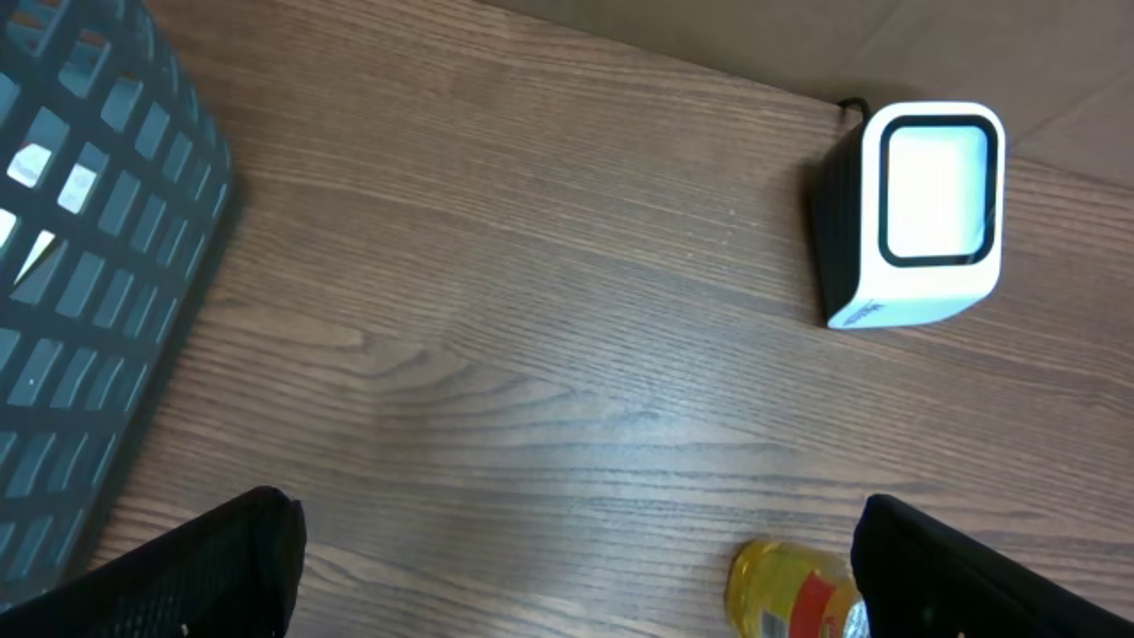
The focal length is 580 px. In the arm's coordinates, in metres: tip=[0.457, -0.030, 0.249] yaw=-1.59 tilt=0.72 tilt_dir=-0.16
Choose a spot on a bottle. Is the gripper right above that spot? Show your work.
Bottle: at (792, 599)
Where the gripper would land: (515, 485)
Offset right in the image ≈ 0.131 m
Offset up in the image ≈ -0.050 m
Image right, in the arm's axes = (cos(yaw), sin(yaw)) = (cos(-1.59), sin(-1.59)) = (-0.019, -1.000)
Image up, in the arm's axes = (-sin(yaw), cos(yaw)) = (1.000, -0.019)
Move = offset right * image right + offset up * image up = 0.131 * (-0.019, -1.000) + (-0.050) * (1.000, -0.019) = (-0.052, -0.130) m
Target = tip + move = (0.457, -0.030) + (-0.052, -0.130) = (0.405, -0.160) m
Length of the move = sqrt((-0.052)^2 + (-0.130)^2) = 0.140 m
Lined up (within 0.02 m)? 0.140 >= 0.02, so no
